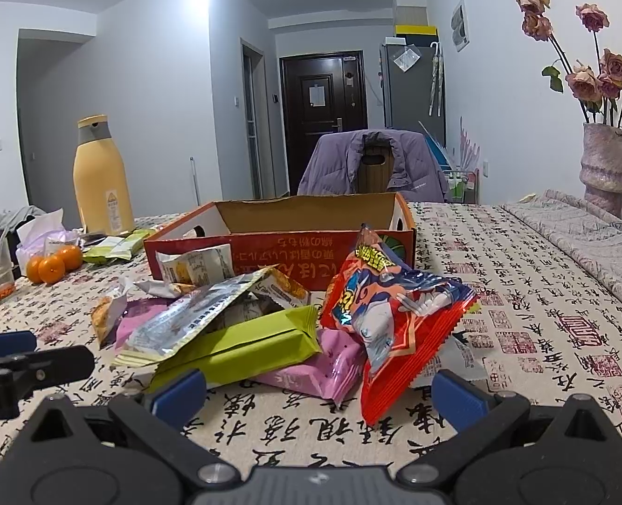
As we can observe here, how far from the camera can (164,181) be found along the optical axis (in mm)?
3025

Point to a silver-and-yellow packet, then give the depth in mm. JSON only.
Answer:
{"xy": [198, 317], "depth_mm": 260}

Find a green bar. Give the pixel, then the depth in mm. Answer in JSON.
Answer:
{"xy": [245, 350], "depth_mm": 230}

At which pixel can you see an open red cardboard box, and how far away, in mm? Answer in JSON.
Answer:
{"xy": [282, 252], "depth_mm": 382}

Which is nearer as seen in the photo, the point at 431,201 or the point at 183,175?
the point at 431,201

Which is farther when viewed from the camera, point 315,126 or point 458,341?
point 315,126

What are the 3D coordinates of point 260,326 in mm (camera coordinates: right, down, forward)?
(-36, 53, 244)

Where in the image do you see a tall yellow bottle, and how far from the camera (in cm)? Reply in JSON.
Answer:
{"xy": [100, 178], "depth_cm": 70.1}

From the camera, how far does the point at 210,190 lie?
3.01 metres

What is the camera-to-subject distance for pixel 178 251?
40.2cm

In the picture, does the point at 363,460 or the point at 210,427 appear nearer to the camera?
the point at 363,460

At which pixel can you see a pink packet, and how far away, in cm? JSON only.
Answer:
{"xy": [314, 369], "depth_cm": 22.8}

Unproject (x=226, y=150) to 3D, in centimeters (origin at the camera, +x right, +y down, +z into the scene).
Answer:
(-78.9, -96.6, 310.2)

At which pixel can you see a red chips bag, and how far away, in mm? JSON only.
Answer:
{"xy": [394, 313], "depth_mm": 205}

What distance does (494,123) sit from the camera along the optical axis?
162.9 cm

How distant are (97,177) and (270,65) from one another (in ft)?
14.17

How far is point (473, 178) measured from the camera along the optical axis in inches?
80.43

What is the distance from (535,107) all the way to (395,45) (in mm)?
2117

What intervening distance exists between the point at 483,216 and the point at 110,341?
71.6 cm

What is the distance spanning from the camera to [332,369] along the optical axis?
0.24m

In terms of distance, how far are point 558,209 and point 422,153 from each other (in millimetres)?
708

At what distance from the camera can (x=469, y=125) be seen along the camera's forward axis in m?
2.14

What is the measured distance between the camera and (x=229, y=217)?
622 millimetres
